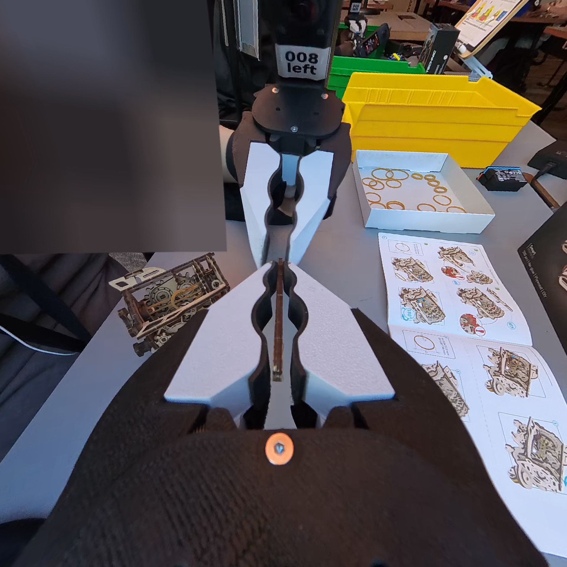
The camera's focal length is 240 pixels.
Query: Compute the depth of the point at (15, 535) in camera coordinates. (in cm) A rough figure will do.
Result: 15cm
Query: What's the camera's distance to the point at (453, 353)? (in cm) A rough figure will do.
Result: 23cm
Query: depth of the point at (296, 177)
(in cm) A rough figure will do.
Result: 18cm
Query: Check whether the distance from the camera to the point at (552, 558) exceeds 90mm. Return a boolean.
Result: true
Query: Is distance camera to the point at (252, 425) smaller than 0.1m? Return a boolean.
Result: false
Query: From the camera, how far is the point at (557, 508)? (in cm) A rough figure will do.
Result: 17cm
